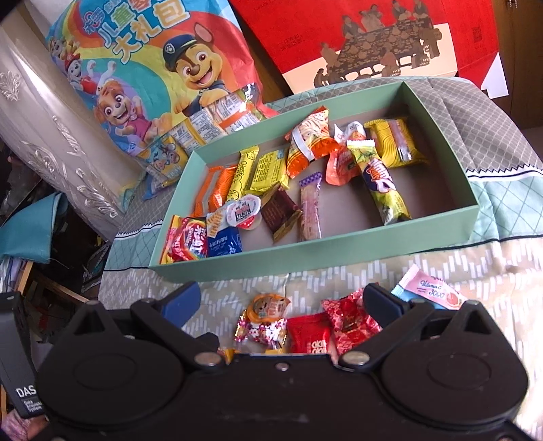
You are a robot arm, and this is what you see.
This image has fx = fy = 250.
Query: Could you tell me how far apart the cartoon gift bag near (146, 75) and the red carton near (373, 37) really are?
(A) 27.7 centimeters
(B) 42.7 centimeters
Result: B
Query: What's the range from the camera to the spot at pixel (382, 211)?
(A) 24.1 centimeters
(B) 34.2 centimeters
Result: A
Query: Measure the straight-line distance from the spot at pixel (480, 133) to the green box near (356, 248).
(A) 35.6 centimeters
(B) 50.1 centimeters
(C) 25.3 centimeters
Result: C
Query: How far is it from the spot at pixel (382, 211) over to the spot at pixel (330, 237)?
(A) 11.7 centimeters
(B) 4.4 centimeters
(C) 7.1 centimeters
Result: C
